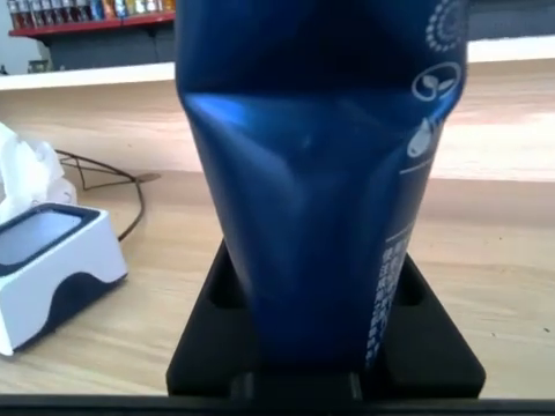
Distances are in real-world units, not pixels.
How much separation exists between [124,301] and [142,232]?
13.3 cm

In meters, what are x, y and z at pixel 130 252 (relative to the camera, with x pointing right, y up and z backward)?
(-0.159, -0.048, -0.407)

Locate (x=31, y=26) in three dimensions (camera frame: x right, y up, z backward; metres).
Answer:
(-1.303, 0.968, -1.981)

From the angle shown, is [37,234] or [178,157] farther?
[178,157]

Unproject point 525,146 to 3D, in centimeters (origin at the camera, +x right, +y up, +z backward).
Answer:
(30.6, 7.7, -46.3)

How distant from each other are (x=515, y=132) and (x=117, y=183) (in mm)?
577

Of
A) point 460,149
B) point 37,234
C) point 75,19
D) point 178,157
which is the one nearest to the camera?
point 37,234

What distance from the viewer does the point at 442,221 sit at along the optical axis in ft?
1.329

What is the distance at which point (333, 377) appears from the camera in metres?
0.064

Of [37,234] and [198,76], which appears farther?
[37,234]

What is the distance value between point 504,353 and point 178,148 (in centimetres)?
52.7

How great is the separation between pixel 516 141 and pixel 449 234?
0.601 ft

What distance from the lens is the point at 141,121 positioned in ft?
2.039

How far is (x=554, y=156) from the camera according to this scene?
459mm

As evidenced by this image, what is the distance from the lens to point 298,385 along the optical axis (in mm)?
62

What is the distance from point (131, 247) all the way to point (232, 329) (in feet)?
1.225

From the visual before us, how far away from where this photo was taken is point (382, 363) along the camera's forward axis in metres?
0.070

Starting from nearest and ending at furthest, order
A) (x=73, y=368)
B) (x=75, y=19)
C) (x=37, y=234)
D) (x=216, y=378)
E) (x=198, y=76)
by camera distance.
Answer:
(x=198, y=76) → (x=216, y=378) → (x=73, y=368) → (x=37, y=234) → (x=75, y=19)

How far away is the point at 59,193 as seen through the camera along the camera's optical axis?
47.4 centimetres

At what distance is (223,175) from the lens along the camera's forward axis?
0.050 metres

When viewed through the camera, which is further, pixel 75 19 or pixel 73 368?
pixel 75 19

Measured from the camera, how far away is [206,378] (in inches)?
2.62

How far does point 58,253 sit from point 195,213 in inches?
8.22
